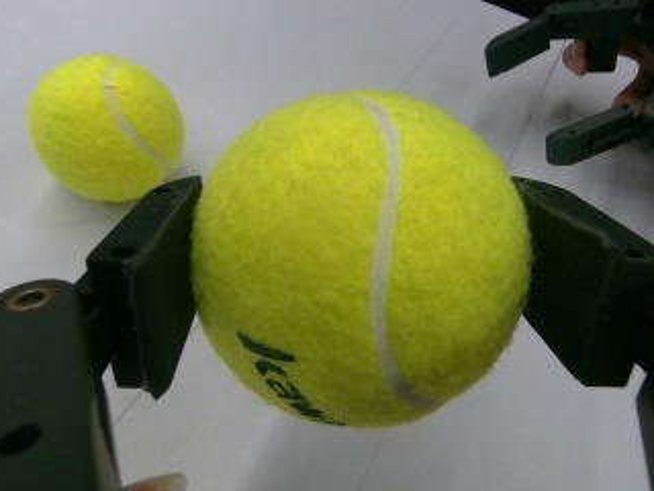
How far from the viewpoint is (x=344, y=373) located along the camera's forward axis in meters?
0.062

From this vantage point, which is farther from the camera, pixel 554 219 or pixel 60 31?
pixel 60 31

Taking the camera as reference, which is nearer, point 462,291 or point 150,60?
point 462,291

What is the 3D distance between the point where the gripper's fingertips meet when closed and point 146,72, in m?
0.148

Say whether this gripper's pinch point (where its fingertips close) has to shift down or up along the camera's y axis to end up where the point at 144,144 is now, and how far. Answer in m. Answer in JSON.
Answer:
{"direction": "up", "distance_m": 0.039}

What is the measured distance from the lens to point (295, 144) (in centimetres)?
6.3

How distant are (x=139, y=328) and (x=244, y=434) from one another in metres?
0.119

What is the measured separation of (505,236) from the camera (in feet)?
0.216

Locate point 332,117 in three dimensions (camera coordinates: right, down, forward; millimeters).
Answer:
(1, -19, 65)

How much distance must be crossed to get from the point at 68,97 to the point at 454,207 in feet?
0.592

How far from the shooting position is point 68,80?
0.182 metres

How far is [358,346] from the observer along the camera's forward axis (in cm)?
6.0

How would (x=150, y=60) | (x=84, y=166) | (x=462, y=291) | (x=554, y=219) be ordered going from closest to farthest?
1. (x=462, y=291)
2. (x=554, y=219)
3. (x=84, y=166)
4. (x=150, y=60)

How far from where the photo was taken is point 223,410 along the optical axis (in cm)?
17.8

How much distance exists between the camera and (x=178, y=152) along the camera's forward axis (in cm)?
21.4

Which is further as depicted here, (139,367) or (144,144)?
(144,144)

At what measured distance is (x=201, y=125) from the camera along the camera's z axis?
0.267m

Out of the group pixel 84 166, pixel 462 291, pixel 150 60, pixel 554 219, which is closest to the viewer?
pixel 462 291

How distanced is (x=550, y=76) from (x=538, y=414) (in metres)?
0.291

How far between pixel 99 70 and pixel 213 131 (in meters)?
0.085

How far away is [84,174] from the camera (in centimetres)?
18.9

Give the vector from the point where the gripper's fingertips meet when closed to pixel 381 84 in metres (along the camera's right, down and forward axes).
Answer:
(0.035, -0.112, 0.216)

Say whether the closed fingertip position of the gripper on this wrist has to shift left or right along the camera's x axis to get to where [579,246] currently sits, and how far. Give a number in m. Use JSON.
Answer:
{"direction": "right", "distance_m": 0.040}

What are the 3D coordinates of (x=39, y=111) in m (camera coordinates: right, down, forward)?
(-0.120, -0.056, 0.183)

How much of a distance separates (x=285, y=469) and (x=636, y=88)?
28.2 cm

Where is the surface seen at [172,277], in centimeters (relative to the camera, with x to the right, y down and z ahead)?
(-2.8, 0.6, 7.9)

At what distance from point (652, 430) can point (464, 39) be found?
0.383 meters
